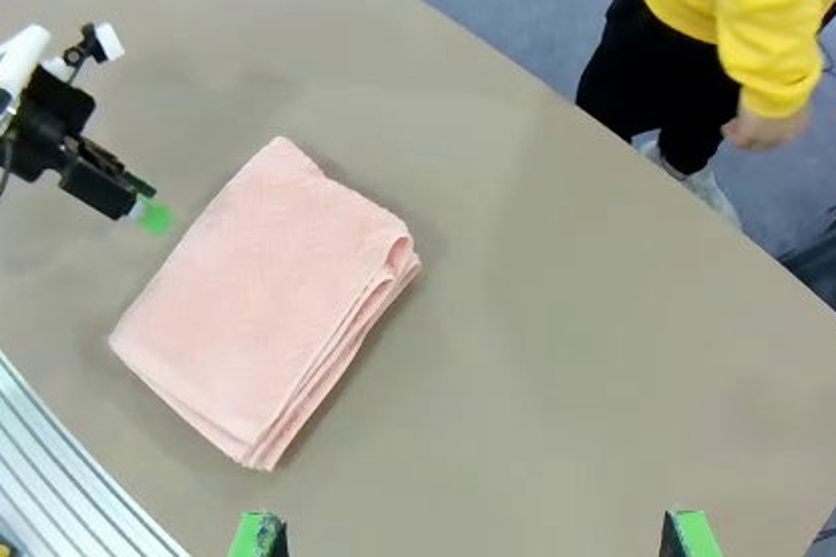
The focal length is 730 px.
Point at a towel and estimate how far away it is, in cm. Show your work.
Location: (256, 314)
Edges: (181, 414), (348, 190)
Span in pixels = sqrt((348 - 181)^2 + (414 - 190)^2) = 279 px
True span: about 25.1 cm
Depth = focal length * true span / span in pixels = 730 * 25.1 / 279 = 65.7 cm
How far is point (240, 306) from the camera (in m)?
0.640
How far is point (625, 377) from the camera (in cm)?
68.0
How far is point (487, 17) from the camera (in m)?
1.729
